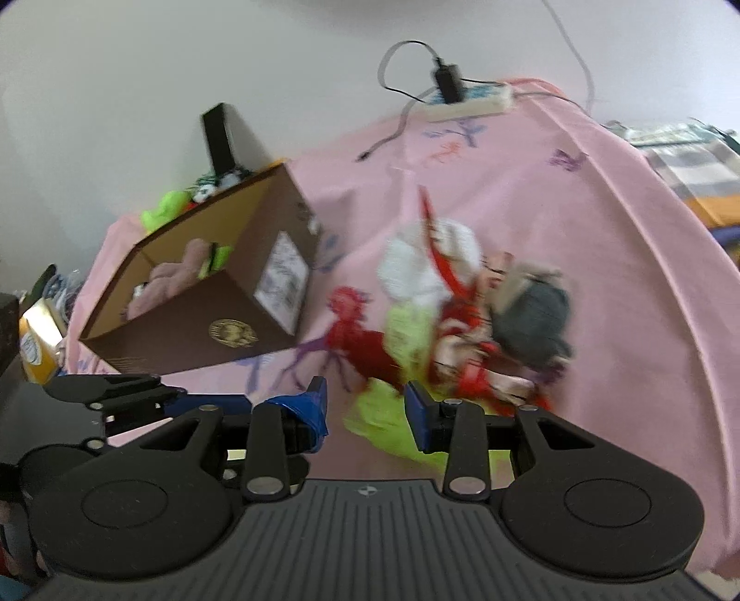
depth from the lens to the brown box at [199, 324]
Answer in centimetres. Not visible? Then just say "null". 29.4 cm
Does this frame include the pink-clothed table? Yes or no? yes
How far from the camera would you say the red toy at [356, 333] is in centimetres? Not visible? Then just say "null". 25.4 cm
